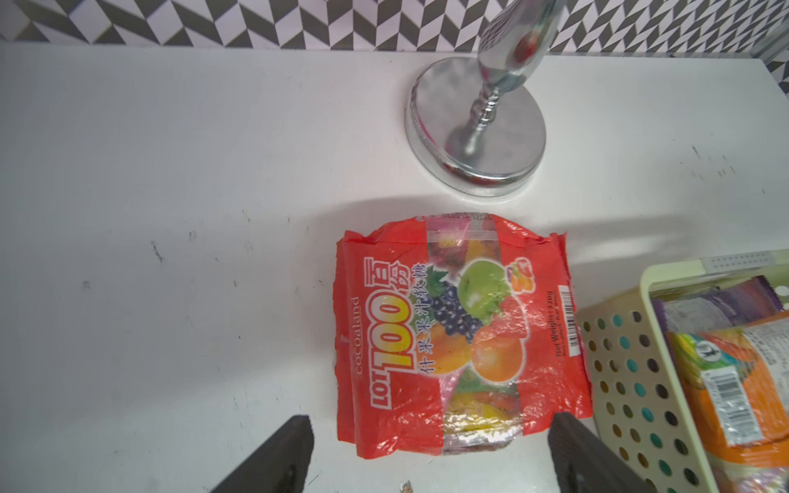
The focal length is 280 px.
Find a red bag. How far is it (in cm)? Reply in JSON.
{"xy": [458, 368], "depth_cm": 16.8}
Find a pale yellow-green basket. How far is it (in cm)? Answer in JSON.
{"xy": [645, 425], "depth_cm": 18.6}
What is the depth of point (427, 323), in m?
0.173
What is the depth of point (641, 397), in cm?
18.8
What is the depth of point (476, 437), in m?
0.161
